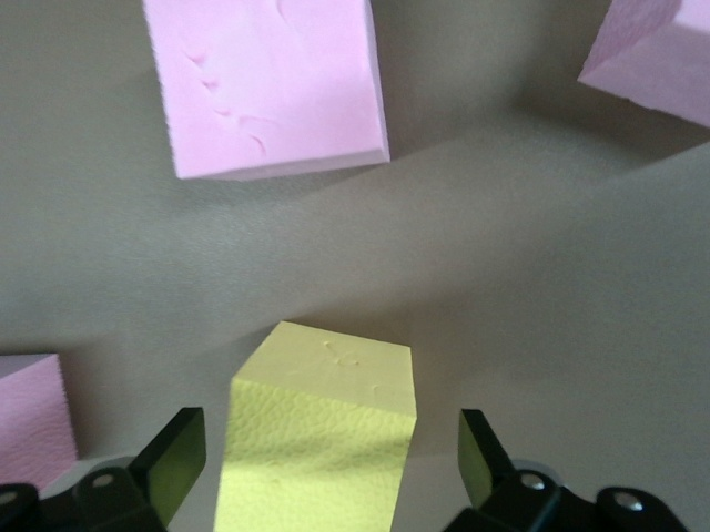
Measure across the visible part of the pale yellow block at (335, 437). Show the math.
Physical span ≈ 5.8 cm
Endpoints: (228, 424), (408, 446)
Span in the image = √((408 - 228)² + (446 - 424)²) = 181 px
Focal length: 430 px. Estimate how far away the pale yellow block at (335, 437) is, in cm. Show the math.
Depth = focal length × physical span / span in the image = 430 × 5.8 / 181 = 13.8 cm
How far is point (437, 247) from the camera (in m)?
0.18
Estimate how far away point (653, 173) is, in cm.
17.1
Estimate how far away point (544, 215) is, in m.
0.18
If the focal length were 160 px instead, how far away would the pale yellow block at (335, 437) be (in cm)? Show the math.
Depth = focal length × physical span / span in the image = 160 × 5.8 / 181 = 5.1 cm
